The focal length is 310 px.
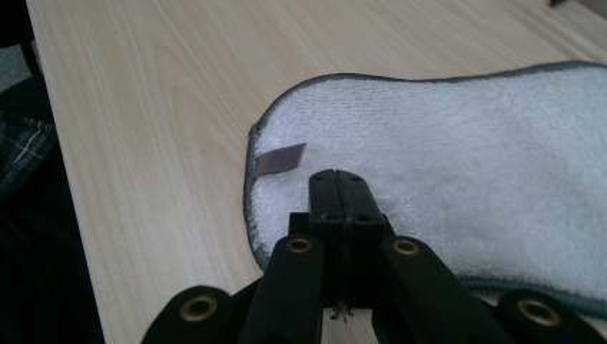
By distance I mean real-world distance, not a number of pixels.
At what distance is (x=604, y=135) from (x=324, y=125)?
4.64 inches

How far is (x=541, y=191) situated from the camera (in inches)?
4.87

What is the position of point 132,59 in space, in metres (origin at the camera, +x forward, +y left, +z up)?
(0.189, 0.104, 0.068)

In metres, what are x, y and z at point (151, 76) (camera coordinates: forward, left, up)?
(0.180, 0.088, 0.055)

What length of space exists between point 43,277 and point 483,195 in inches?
10.31

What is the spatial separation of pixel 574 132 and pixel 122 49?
24.5 cm

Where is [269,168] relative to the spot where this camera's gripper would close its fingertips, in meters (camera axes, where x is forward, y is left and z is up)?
(0.030, 0.024, 0.008)

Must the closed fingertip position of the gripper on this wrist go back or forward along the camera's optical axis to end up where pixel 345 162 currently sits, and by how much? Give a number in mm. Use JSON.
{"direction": "forward", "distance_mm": 20}

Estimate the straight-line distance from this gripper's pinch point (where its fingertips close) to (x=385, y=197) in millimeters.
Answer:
25

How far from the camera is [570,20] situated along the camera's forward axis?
156 mm

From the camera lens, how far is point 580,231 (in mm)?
116

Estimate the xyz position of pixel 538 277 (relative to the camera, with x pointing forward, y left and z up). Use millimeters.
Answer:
(111, -85, -38)

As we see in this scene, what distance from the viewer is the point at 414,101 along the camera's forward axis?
14.9 cm

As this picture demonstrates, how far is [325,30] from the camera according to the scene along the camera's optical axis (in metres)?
0.176

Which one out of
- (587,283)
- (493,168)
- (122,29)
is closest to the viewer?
(587,283)

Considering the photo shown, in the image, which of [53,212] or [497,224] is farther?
[53,212]

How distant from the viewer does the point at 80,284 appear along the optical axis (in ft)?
0.679

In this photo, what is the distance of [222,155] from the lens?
15.1 cm

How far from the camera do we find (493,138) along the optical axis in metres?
0.136

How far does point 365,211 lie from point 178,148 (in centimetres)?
11.3

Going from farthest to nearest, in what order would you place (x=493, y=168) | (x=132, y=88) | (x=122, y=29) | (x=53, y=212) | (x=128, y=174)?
(x=53, y=212), (x=122, y=29), (x=132, y=88), (x=128, y=174), (x=493, y=168)

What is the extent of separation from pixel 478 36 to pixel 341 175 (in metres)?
0.121

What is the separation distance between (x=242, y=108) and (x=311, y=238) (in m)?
0.107

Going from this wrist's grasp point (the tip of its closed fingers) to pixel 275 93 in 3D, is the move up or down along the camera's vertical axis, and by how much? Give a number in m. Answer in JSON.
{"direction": "up", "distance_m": 0.047}

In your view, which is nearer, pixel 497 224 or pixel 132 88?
pixel 497 224

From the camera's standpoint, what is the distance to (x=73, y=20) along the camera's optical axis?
0.703ft

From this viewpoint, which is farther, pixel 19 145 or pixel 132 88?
pixel 19 145
